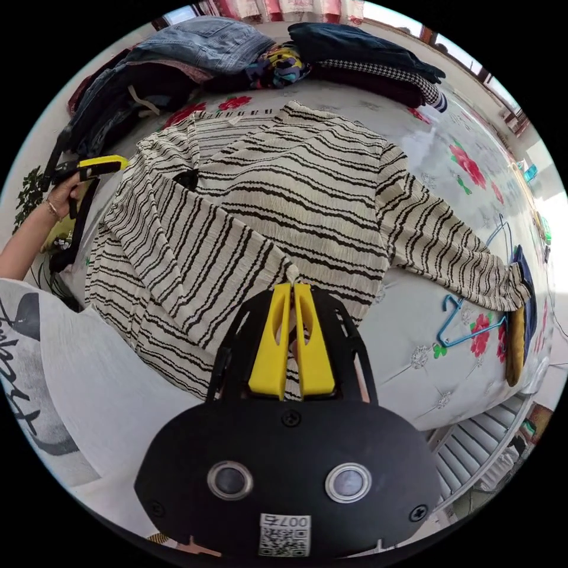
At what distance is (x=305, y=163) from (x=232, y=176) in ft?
0.318

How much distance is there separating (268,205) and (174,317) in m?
0.169

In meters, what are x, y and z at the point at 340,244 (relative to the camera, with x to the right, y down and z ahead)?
(0.058, -0.047, 0.166)

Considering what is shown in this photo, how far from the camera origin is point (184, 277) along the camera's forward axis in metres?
0.179

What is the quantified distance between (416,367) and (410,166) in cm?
29.2

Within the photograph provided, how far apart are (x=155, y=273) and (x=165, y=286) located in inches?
1.06

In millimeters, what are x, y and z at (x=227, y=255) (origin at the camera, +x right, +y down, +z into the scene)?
(-63, -36, 171)

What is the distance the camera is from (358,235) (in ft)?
0.540

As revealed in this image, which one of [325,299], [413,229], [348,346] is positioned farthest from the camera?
[413,229]

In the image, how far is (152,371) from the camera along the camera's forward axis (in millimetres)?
179

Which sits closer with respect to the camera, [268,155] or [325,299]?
[325,299]

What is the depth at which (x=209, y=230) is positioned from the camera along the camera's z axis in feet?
0.568

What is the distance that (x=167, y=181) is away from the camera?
0.180 m

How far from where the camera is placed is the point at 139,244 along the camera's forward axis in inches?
7.23

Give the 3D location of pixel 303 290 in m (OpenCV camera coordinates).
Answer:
(0.012, 0.001, 0.108)

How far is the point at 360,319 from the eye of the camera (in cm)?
15.8

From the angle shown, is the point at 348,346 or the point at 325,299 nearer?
the point at 348,346

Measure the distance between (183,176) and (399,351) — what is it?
0.368 meters

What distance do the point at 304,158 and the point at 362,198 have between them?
0.086 m

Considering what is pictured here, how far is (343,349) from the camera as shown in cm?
7.0

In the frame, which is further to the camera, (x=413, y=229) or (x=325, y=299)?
(x=413, y=229)

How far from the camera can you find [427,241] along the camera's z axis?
0.154 m

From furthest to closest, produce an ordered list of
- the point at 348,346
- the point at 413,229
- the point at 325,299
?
the point at 413,229
the point at 325,299
the point at 348,346
